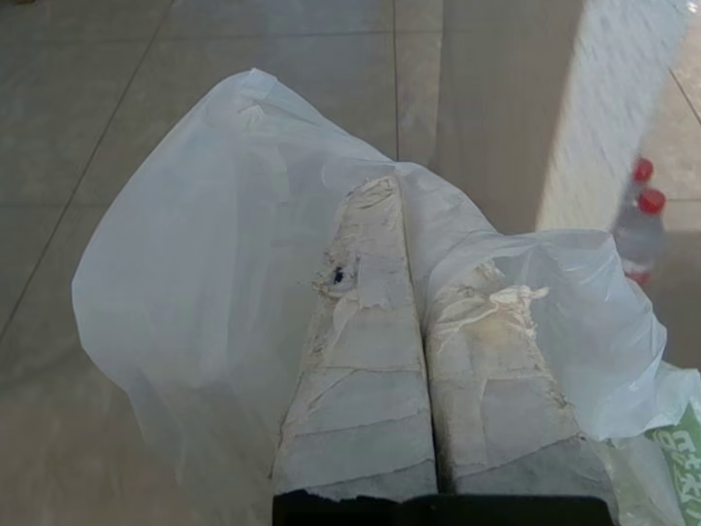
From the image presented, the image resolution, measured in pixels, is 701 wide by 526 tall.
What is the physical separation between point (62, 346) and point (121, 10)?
1126 millimetres

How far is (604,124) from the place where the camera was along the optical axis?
282 millimetres

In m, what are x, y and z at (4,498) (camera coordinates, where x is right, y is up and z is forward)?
(-0.438, -0.297, 0.800)

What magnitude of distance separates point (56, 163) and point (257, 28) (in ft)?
2.061

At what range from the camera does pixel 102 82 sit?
144.7 centimetres

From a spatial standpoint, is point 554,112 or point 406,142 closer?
point 554,112

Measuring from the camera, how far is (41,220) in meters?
1.136

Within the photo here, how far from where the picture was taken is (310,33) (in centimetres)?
155.4

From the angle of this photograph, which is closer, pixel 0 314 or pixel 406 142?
pixel 0 314

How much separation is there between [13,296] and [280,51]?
0.834 metres

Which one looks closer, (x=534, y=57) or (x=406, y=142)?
(x=534, y=57)

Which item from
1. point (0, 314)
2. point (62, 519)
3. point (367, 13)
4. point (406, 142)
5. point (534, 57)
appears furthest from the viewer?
point (367, 13)

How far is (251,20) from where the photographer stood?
161.5 centimetres

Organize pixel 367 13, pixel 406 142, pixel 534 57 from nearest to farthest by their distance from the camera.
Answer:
pixel 534 57, pixel 406 142, pixel 367 13

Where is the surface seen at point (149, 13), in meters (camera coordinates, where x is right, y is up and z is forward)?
(-0.546, 0.678, 1.666)

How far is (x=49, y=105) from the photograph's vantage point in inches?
54.82

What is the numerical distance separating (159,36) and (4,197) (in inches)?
24.65

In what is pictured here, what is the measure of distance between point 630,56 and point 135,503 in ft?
2.498

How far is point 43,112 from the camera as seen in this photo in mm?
1369

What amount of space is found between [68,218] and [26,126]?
1.139 feet

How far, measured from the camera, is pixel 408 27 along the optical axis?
1555 mm

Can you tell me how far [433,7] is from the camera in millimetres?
1611

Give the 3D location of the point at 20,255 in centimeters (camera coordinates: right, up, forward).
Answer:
(-57.2, 1.3, 108.1)
